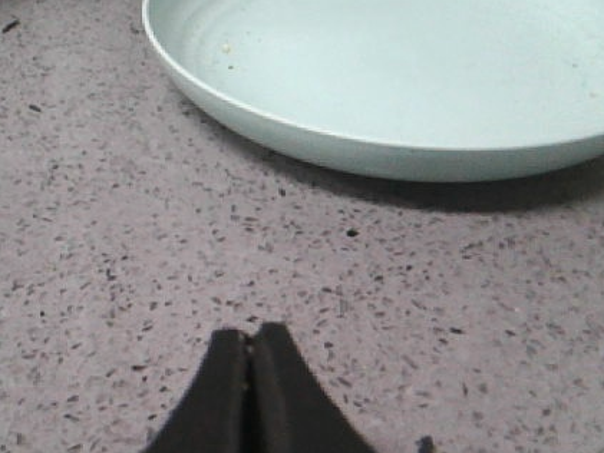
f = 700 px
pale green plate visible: true
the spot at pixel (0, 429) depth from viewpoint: 152 mm
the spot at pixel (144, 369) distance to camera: 166 mm
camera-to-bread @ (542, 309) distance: not visible
